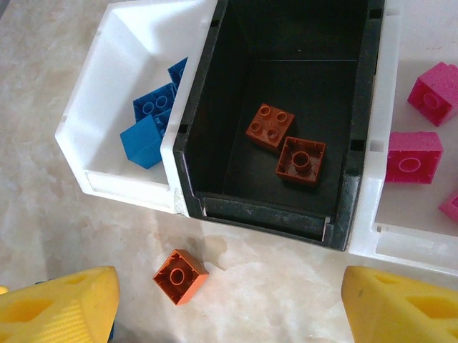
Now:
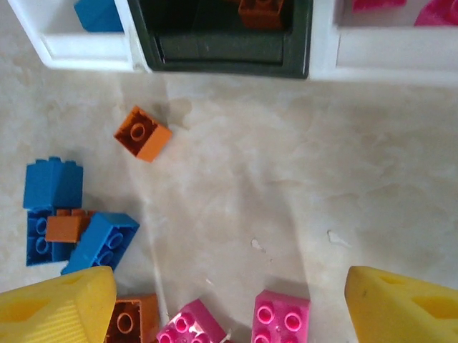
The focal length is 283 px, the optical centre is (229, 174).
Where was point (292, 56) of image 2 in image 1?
[333, 237]
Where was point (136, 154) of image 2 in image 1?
[176, 302]
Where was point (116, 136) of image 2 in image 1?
[155, 278]
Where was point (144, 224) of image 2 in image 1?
out of view
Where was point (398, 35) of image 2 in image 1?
[435, 241]
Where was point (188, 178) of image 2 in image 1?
[225, 322]
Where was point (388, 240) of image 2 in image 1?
out of view
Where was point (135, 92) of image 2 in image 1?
[170, 222]
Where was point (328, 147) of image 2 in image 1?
hidden
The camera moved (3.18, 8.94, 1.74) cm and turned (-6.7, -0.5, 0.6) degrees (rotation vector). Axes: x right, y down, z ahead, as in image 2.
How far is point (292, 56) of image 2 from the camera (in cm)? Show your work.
In image 1: (333, 237)
Lens distortion: small
Without the rotation = (333, 237) rotated by (6.7, 0.5, -0.6) degrees = (334, 202)
Disparity in y = 202 - 56 = 146 px
Pixels from centre = 202 - 174 = 28 px
Depth = (focal length * move down - pixels from centre * move ahead) / disparity = (283 * 8.94 - 28 * 1.74) / 146 = (2530.02 - 48.72) / 146 = 2481.3 / 146 = 17.0 cm
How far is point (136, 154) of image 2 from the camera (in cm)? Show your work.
In image 1: (176, 302)
Lens distortion: small
Without the rotation = (176, 302) rotated by (6.7, 0.5, -0.6) degrees = (182, 264)
Disparity in y = 264 - 154 = 110 px
Pixels from centre = 264 - 174 = 90 px
Depth = (focal length * move down - pixels from centre * move ahead) / disparity = (283 * 8.94 - 90 * 1.74) / 110 = (2530.02 - 156.6) / 110 = 2373.42 / 110 = 21.6 cm
